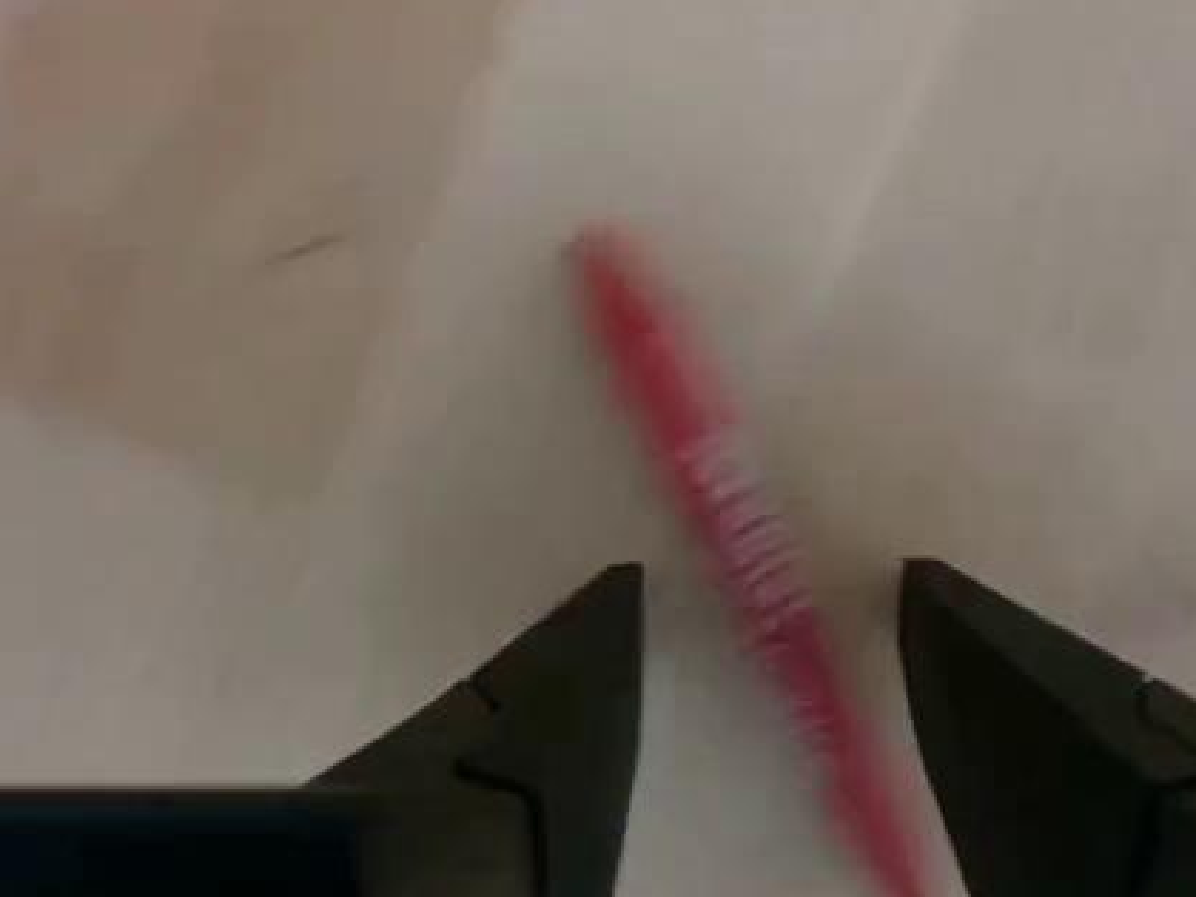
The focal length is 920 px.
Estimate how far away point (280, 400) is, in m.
0.10
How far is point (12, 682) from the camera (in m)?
0.10
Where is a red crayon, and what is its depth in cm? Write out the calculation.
Location: (670, 391)
Edges: (590, 227), (924, 895)
Span in the image = sqrt((924 - 590)^2 + (895 - 227)^2) = 747 px
Real span: about 9.0 cm
Depth = focal length * real span / span in the image = 920 * 9.0 / 747 = 11.1 cm
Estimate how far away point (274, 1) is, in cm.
9.6
